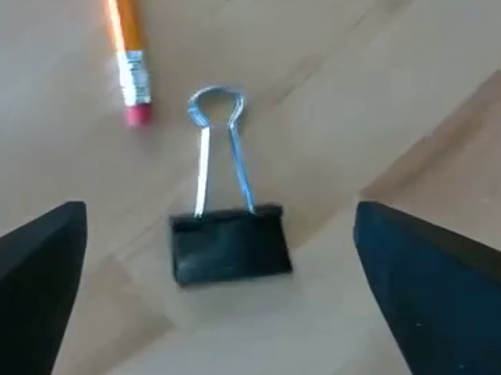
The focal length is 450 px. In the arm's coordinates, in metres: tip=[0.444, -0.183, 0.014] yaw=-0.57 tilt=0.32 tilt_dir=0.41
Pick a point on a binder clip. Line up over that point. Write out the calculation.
Binder clip: pixel (229, 247)
Spot straight below the gripper: (205, 199)
Gap right in the picture: about 0.006 m
Gap up in the picture: about -0.013 m
Picture right, in the arm's axes = (cos(yaw), sin(yaw)) = (cos(-0.57), sin(-0.57)) = (0.842, -0.540)
Picture up, in the arm's axes = (-sin(yaw), cos(yaw)) = (0.540, 0.842)
Move = gap right * picture right + gap up * picture up = 0.006 * (0.842, -0.540) + (-0.013) * (0.540, 0.842) = (-0.002, -0.014) m
New position = tip + move = (0.444, -0.183) + (-0.002, -0.014) = (0.442, -0.197) m
Length of the move = sqrt((-0.002)^2 + (-0.014)^2) = 0.014 m
Already lined up (within 0.02 m)? 0.014 < 0.02, so yes
